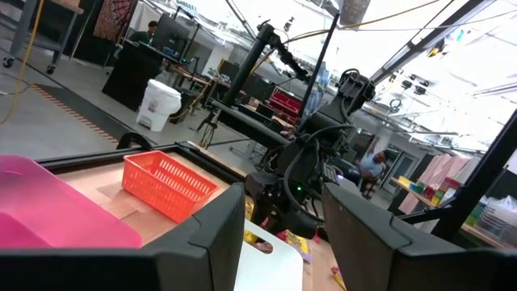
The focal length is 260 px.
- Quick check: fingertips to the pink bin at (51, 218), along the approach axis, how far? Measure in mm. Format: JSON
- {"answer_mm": 146}
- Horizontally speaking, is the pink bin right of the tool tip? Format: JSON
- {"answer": false}
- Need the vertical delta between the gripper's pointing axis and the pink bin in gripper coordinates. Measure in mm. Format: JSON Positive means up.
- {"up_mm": -117}
